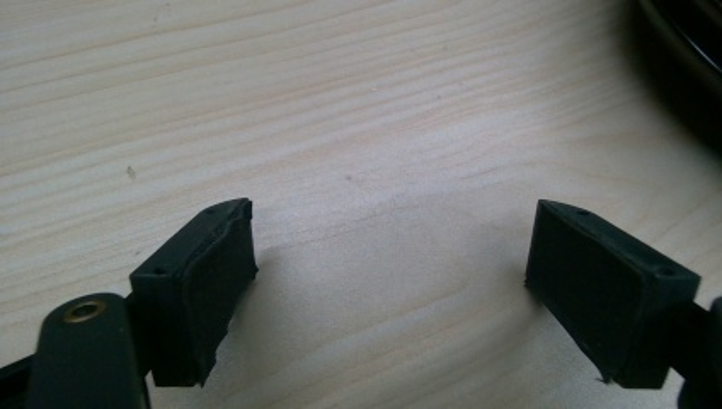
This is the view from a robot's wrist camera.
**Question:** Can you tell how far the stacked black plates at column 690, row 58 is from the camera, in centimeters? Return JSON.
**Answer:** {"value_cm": 11.4}

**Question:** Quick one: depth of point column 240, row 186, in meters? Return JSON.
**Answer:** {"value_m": 0.118}

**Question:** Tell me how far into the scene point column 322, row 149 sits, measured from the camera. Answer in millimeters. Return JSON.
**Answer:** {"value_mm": 125}

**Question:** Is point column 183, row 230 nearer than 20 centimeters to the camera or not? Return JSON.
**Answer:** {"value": true}

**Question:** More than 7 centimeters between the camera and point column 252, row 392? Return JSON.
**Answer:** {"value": true}

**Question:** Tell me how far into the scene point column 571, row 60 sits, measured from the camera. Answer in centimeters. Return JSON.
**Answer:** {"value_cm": 14.6}

